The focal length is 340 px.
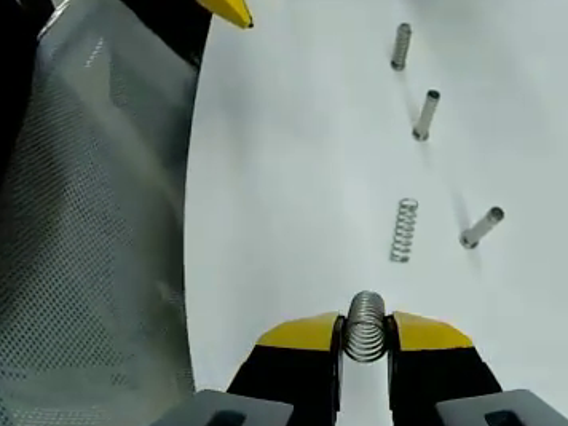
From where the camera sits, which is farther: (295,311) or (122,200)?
(122,200)

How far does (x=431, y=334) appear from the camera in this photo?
0.294 feet

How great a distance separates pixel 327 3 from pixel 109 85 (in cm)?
31.0

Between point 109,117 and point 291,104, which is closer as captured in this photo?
point 109,117

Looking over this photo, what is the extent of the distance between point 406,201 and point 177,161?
23.7cm

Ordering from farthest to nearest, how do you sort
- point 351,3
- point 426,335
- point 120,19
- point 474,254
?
point 351,3 > point 120,19 > point 474,254 > point 426,335

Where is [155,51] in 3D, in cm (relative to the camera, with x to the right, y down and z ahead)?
(-15.0, -16.8, 32.4)

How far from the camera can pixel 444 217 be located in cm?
26.2

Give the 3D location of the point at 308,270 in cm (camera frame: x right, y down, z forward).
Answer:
(1.8, 4.5, 26.4)

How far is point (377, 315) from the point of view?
12.4 centimetres

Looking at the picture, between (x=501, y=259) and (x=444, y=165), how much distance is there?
10.2 centimetres

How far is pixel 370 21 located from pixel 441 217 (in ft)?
0.91

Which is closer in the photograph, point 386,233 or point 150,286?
point 386,233

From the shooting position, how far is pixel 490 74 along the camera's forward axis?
1.044 feet

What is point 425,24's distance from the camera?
36.4cm

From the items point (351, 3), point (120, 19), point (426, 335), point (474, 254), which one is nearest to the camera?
point (426, 335)

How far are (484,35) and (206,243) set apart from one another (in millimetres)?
423

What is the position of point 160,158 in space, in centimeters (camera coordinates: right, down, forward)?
(-13.1, -5.2, 33.3)

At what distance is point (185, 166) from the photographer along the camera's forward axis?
0.36 metres

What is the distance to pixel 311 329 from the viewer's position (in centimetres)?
10.4

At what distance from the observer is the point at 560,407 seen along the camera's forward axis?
0.18m

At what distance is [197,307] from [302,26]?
348 mm

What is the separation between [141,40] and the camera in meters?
0.31
